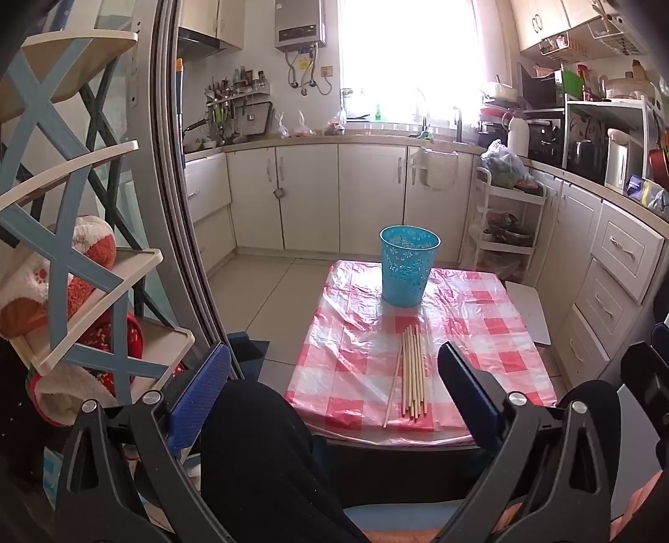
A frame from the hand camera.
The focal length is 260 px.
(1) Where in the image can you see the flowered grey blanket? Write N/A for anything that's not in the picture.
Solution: N/A
(2) Any blue perforated plastic basket in view?
Solution: yes
(3) Can you tell how far the surface at column 439, row 151 is from the camera?
Solution: Maybe 106 centimeters.
(4) How far is the crinkled red-and-white checked plastic cloth at pixel column 494, row 334 from me, looking through this camera? Write N/A for anything that's not in the picture.
Solution: 48 centimeters, roughly.
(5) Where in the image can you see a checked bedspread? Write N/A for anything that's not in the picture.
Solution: N/A
